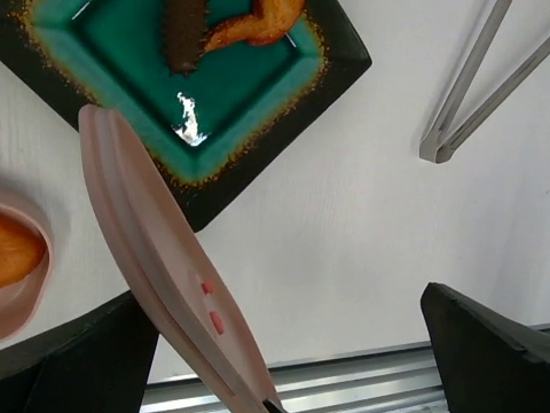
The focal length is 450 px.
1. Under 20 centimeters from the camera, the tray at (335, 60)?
no
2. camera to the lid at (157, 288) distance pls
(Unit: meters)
0.139
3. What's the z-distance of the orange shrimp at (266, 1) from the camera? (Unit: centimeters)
33.2
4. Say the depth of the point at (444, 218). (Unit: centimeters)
47.8
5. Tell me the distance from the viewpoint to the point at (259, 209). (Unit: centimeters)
39.8
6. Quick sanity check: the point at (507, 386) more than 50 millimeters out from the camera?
yes
